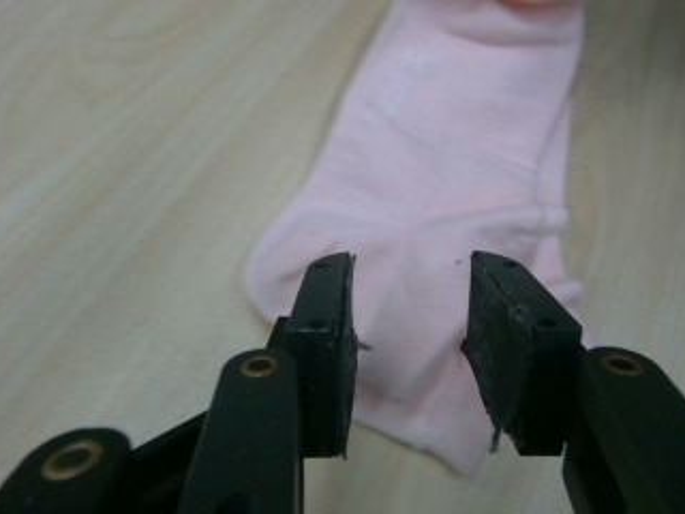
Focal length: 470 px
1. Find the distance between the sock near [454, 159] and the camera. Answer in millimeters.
189 millimeters.
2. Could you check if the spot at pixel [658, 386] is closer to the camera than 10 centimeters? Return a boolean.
True
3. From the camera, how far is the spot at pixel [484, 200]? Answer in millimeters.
182 millimeters.
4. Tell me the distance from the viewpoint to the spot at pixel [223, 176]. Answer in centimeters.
17.9 centimeters.
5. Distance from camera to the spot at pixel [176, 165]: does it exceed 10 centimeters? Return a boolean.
True
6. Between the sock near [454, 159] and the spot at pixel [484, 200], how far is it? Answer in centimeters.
2.2 centimeters.
